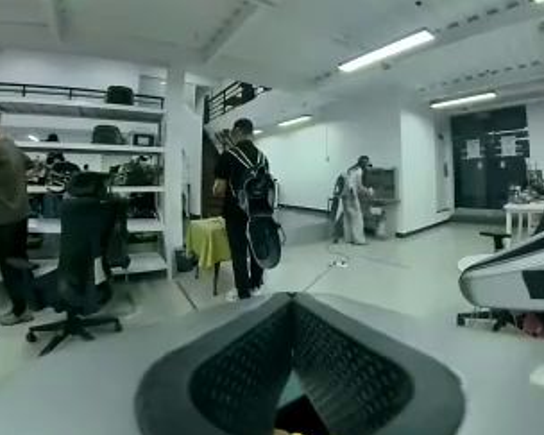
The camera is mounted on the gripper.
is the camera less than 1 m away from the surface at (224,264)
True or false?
False.
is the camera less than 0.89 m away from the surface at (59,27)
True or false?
False.
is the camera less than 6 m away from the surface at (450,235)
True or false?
True.
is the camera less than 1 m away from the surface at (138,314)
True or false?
False.
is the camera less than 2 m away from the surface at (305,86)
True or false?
False.
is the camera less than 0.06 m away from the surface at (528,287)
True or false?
False.
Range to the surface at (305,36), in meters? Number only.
2.83
